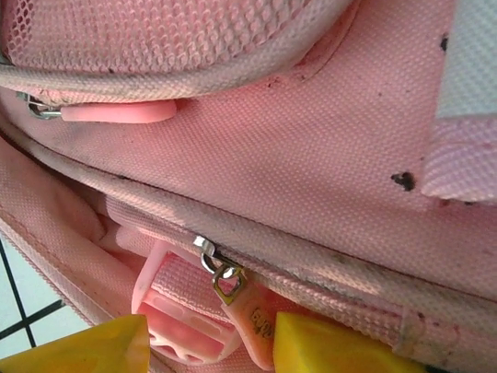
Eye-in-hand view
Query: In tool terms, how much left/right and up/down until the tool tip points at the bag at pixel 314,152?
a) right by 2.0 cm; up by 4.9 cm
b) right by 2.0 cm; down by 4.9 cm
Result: a)
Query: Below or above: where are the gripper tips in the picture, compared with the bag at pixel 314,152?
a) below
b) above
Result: a)
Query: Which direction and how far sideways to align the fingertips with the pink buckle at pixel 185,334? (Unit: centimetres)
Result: Left by 0.6 cm.
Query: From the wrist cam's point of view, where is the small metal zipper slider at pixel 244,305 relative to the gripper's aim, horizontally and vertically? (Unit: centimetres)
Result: Right by 0.7 cm; up by 1.6 cm.
